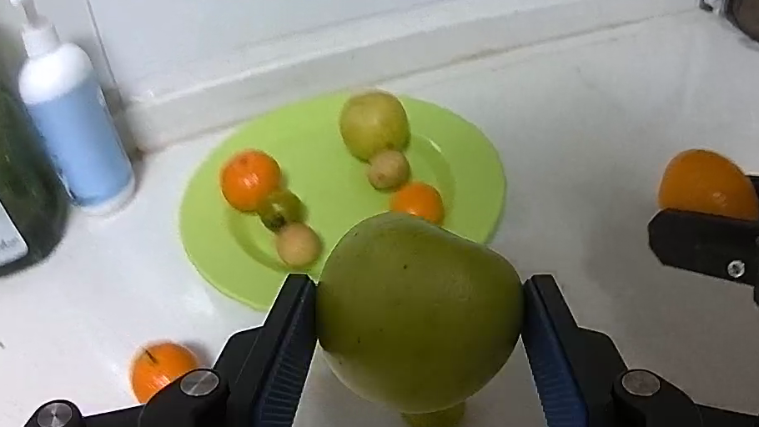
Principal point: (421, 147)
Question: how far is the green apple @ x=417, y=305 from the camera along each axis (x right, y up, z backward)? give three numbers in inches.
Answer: (0.0, -1.2, -3.8)

